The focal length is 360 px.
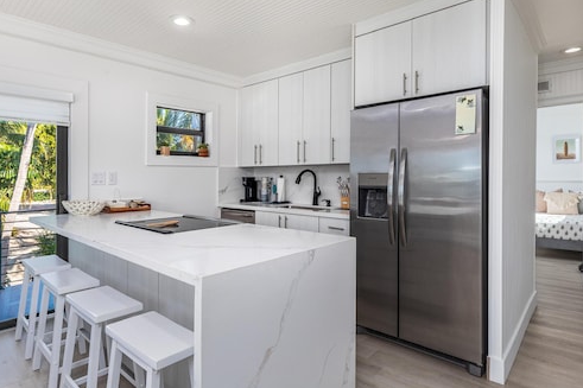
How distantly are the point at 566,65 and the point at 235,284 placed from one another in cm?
435

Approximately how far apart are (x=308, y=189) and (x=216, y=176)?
3.51ft

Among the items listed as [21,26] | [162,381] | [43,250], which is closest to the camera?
[162,381]

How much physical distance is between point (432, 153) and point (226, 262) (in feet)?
5.47

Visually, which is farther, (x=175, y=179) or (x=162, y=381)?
(x=175, y=179)

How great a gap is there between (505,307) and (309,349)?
145 centimetres

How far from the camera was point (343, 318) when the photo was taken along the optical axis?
1.81 metres

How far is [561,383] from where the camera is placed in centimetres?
230

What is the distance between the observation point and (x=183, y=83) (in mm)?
3747

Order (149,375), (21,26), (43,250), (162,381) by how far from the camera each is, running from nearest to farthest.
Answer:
(149,375) < (162,381) < (21,26) < (43,250)

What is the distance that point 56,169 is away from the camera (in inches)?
114

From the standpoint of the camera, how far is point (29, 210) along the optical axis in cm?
324

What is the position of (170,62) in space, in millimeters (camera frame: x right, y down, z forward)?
(-1249, -1355, 3548)

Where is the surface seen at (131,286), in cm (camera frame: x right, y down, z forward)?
(-96, 55, 212)

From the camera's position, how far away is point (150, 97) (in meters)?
3.45

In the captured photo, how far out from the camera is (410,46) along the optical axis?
8.42ft

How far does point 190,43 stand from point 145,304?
2296 mm

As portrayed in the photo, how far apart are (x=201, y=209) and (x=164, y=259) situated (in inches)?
108

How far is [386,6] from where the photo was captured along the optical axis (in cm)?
254

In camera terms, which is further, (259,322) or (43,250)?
(43,250)

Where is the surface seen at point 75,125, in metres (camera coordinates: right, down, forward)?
(-1.86, -0.59, 2.93)

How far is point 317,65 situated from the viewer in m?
3.62

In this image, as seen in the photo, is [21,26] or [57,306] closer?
[57,306]
